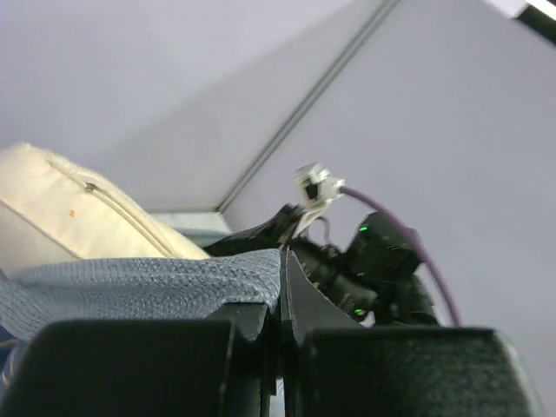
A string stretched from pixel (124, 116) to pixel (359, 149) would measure 589 mm.
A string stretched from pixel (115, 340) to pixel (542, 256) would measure 890 mm.
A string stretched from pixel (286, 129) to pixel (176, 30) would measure 483 mm.
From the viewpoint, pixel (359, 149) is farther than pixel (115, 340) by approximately 903 mm.
